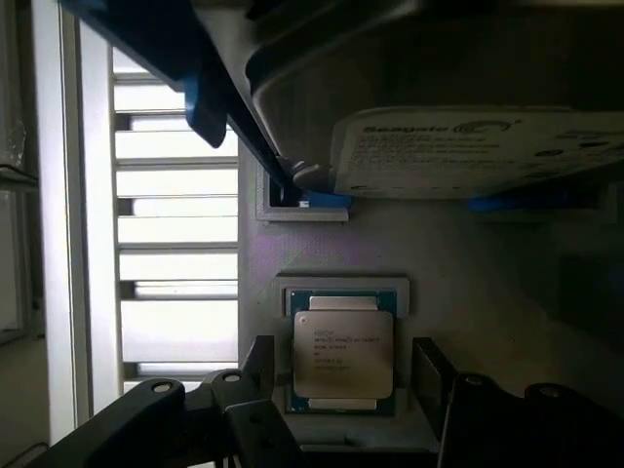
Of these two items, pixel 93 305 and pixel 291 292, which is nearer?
pixel 291 292

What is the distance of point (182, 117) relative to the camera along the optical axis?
0.181 metres

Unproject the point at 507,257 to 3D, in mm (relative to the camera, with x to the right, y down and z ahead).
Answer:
(88, 9, 170)

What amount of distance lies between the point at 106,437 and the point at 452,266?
14.4 centimetres

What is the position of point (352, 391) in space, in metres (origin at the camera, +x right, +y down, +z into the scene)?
(0.017, 0.064, 0.161)

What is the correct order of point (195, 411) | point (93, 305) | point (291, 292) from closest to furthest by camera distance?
1. point (195, 411)
2. point (291, 292)
3. point (93, 305)

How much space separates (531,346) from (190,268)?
0.161 meters

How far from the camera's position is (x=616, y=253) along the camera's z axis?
16.7 cm

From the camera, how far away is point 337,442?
176 millimetres

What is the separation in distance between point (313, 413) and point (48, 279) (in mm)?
140

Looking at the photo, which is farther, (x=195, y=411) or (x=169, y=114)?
(x=169, y=114)

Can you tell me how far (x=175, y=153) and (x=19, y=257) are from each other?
100.0 cm

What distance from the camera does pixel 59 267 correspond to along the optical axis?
18.2 centimetres

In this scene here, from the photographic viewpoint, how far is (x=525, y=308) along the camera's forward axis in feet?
0.561

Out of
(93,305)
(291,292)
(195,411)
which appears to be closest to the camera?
(195,411)

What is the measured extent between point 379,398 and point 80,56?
0.688 ft

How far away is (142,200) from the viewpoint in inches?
7.21

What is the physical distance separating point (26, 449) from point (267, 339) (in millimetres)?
1309

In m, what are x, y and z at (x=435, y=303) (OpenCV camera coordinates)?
(0.056, 0.029, 0.172)

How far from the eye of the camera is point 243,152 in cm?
17.4

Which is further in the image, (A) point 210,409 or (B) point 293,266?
(B) point 293,266

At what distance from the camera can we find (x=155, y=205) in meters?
0.183

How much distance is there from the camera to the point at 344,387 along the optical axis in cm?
16.1
